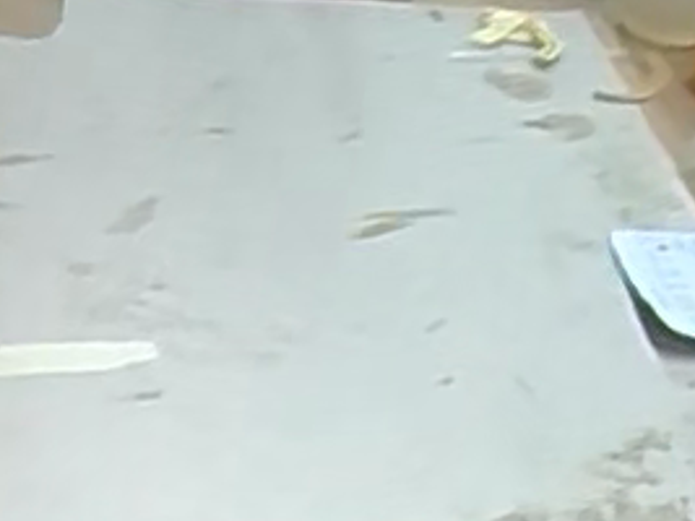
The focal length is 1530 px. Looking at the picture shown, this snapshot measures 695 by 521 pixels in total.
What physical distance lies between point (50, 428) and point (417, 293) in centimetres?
17.8

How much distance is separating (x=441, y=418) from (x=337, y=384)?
4.3 cm

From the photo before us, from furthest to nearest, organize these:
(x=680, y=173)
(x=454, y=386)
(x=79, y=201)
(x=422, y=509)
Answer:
(x=680, y=173) > (x=79, y=201) > (x=454, y=386) > (x=422, y=509)

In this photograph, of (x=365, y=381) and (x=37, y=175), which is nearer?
(x=365, y=381)

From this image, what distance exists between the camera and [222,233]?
0.689 m

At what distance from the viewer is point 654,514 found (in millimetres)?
569

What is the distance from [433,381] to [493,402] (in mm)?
25

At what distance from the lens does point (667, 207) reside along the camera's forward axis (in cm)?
74.6

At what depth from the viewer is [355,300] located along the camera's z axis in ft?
2.142

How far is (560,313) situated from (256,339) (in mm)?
140

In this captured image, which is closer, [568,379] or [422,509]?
[422,509]

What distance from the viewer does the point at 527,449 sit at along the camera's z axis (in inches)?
23.39

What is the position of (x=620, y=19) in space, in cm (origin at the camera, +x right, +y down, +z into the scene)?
(16.3, -14.3, 91.5)

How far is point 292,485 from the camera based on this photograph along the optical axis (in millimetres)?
553

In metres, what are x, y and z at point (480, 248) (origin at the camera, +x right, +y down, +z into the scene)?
(0.061, -0.005, 0.704)

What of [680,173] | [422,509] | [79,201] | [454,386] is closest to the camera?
[422,509]

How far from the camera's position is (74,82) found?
797mm

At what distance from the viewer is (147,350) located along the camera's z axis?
0.611 metres

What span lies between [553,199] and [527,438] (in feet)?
0.563

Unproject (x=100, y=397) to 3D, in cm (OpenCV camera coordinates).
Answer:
(-9.4, 5.2, 58.3)

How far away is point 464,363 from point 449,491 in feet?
0.280

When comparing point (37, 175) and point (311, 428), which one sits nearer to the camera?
point (311, 428)

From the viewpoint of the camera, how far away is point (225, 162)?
73.5 centimetres
